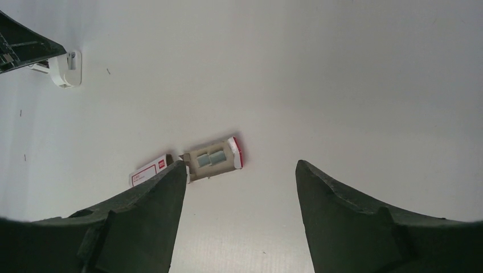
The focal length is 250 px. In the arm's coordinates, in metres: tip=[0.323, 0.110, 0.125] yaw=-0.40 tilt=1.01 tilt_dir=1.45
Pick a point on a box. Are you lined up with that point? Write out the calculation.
Box: at (148, 170)
Where the gripper would land if it went straight down: (287, 159)
Error right in the image: about -0.177 m
Error up in the image: about -0.016 m
Image right, in the arm's axes = (cos(yaw), sin(yaw)) = (cos(-0.40), sin(-0.40)) = (0.921, -0.389)
Image up, in the arm's axes = (-sin(yaw), cos(yaw)) = (0.389, 0.921)
Move = error right * image right + error up * image up = -0.177 * (0.921, -0.389) + (-0.016) * (0.389, 0.921) = (-0.169, 0.054) m
Goal = tip + move = (0.323, 0.110) + (-0.169, 0.054) = (0.154, 0.164) m
Length of the move = sqrt((-0.169)^2 + 0.054^2) = 0.177 m
Lined up (within 0.02 m)? 0.177 >= 0.02, so no
